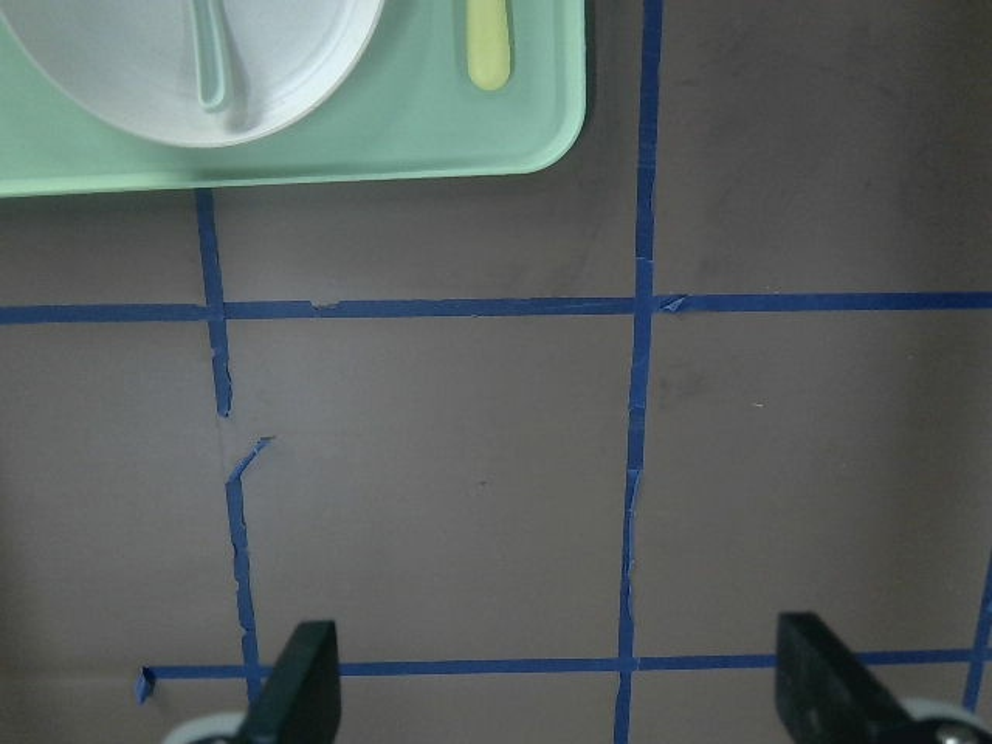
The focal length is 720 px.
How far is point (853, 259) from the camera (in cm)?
40.7
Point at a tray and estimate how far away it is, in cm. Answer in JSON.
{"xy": [388, 157], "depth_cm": 38.7}
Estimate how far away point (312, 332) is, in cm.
41.2
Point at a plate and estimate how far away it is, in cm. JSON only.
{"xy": [295, 61], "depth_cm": 36.9}
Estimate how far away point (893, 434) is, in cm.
43.4
